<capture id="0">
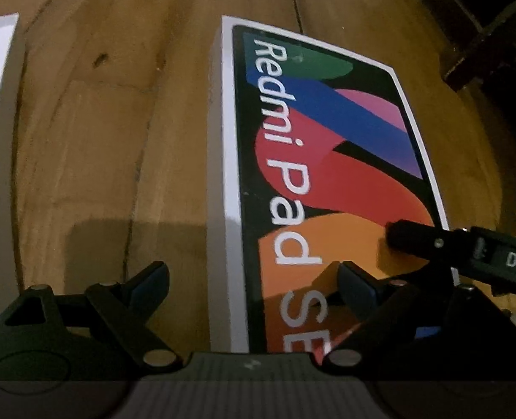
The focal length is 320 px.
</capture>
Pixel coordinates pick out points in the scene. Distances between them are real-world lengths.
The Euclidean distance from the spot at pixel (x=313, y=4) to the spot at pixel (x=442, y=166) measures two hundred fifty-eight millimetres.
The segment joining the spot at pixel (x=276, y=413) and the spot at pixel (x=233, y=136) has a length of one hundred forty millimetres.
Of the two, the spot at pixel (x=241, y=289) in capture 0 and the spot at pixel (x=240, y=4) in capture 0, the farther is the spot at pixel (x=240, y=4) in capture 0.
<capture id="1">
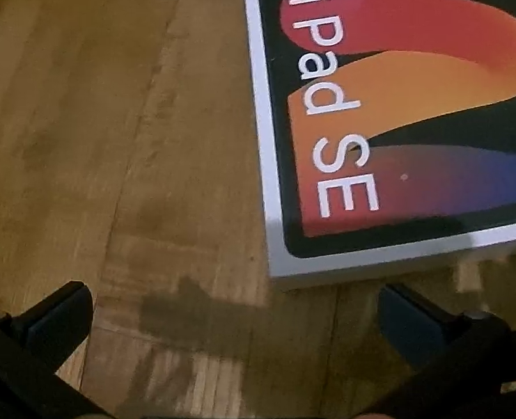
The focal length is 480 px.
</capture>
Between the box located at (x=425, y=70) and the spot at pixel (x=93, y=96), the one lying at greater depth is the spot at pixel (x=93, y=96).
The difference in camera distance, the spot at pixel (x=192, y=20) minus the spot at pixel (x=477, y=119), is ninety-eight millimetres.
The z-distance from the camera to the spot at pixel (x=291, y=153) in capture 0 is one hundred seventy-five millimetres.
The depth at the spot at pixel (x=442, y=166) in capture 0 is three hundred seven millimetres.
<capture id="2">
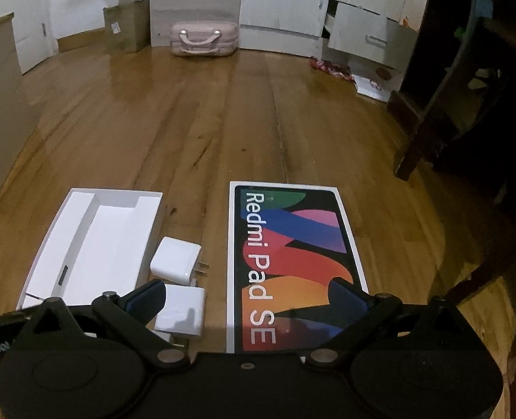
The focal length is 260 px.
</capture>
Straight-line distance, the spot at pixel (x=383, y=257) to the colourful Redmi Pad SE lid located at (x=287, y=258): one hundred eighty millimetres.
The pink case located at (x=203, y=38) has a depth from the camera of eight hundred thirty-four millimetres.
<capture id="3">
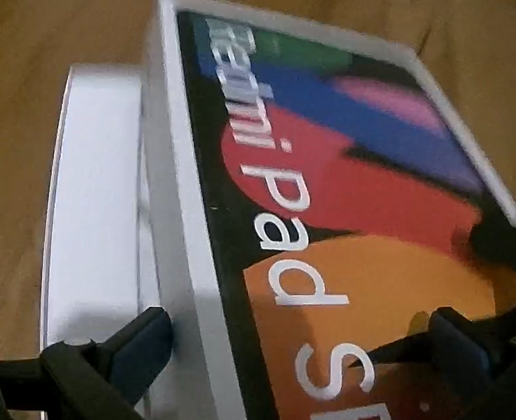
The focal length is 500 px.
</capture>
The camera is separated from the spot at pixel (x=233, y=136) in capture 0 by one hundred sixty-four millimetres.
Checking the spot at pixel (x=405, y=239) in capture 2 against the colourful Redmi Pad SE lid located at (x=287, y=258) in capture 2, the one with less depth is the colourful Redmi Pad SE lid located at (x=287, y=258) in capture 2.
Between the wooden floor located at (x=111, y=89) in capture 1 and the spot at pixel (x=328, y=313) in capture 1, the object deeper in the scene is the wooden floor located at (x=111, y=89) in capture 1.
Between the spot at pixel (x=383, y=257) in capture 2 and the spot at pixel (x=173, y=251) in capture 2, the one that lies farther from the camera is the spot at pixel (x=383, y=257) in capture 2.
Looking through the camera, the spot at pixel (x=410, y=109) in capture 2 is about six hundred seventy-four millimetres away.
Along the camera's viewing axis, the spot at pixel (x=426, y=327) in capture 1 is one hundred eleven millimetres out.
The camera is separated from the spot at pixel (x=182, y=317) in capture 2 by two hundred fifty-five millimetres.
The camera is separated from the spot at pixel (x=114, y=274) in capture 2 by two hundred sixty-seven millimetres.
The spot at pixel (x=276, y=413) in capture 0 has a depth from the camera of forty-six millimetres.
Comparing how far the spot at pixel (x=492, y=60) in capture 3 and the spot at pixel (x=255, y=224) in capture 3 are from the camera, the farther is the spot at pixel (x=492, y=60) in capture 3.
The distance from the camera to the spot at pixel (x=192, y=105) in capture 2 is six hundred eighteen millimetres.
